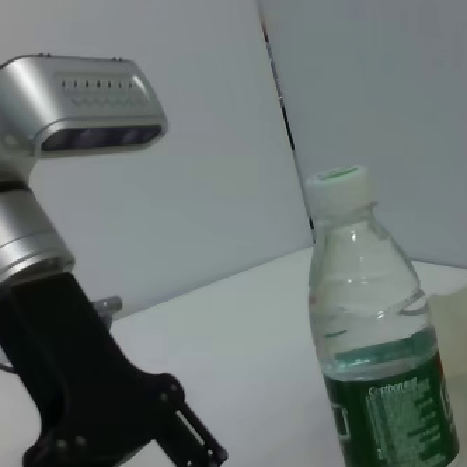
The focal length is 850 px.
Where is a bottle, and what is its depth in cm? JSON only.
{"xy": [372, 326], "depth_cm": 40.6}
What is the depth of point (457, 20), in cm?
71.2
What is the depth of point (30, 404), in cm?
72.4
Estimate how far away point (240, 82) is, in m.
0.976
